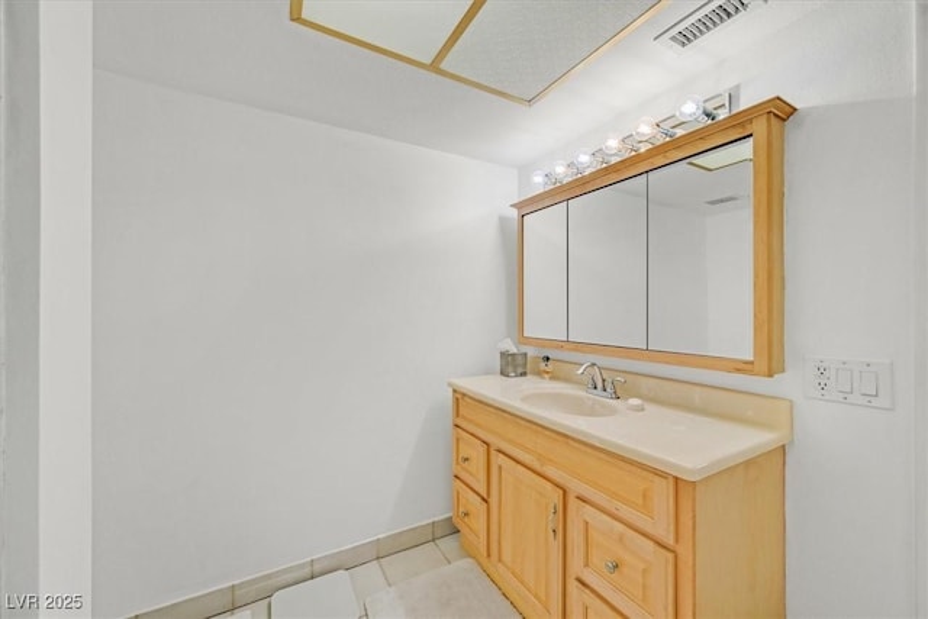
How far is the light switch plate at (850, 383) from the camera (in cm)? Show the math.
Edge pixels: (805, 379), (893, 385)
True span ≈ 25.0 cm
Span in pixels = sqrt((893 - 805)^2 + (385 - 379)^2) = 88 px
Focal length ≈ 390 px
Distance = focal length * true span / span in pixels = 390 * 25.0 / 88 = 110.8 cm
